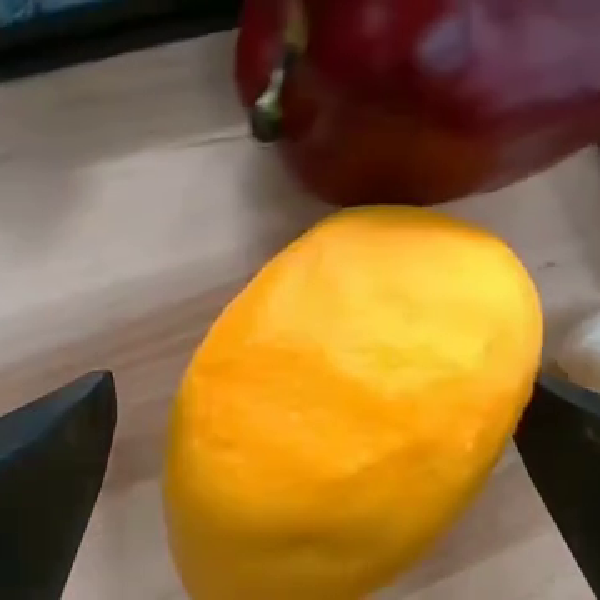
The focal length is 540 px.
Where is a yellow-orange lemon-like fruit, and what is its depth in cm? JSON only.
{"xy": [354, 392], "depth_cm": 7.9}
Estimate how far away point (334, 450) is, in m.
0.08
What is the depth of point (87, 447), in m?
0.09
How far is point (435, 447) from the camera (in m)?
0.08
